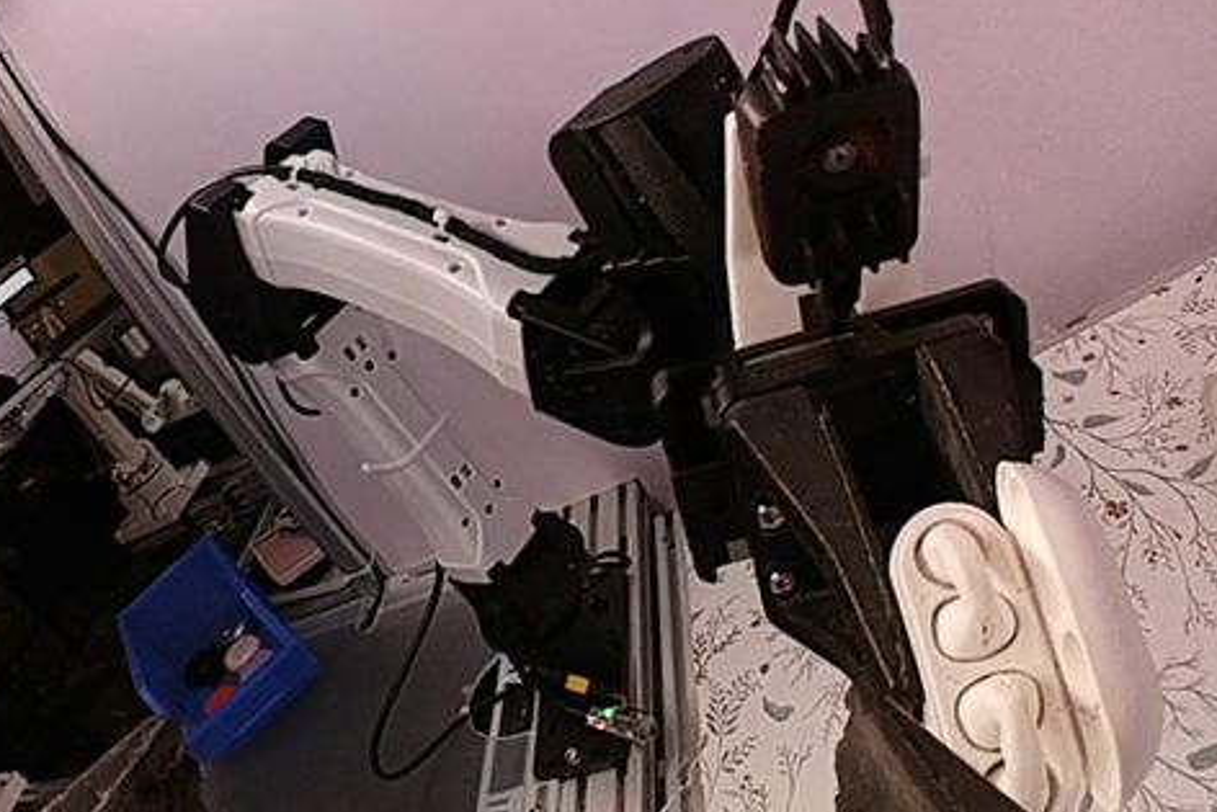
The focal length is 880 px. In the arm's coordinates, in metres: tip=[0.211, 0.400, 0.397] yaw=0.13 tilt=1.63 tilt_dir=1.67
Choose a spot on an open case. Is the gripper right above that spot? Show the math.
Open case: pixel (1024, 640)
Spot straight below the gripper: below the image
Gap right in the image ≈ 0.068 m
Gap up in the image ≈ 0.029 m
Image right, in the arm's axes = (cos(yaw), sin(yaw)) = (cos(0.13), sin(0.13)) = (0.992, 0.130)
Image up, in the arm's axes = (-sin(yaw), cos(yaw)) = (-0.130, 0.992)
Move = gap right × image right + gap up × image up = 0.068 × (0.992, 0.130) + 0.029 × (-0.130, 0.992) = (0.064, 0.038) m
Target = tip + move = (0.211, 0.400) + (0.064, 0.038) = (0.275, 0.438) m
Distance to move = √(0.064² + 0.038²) = 0.074 m
Lined up (within 0.02 m)? 0.074 ≥ 0.02, so no
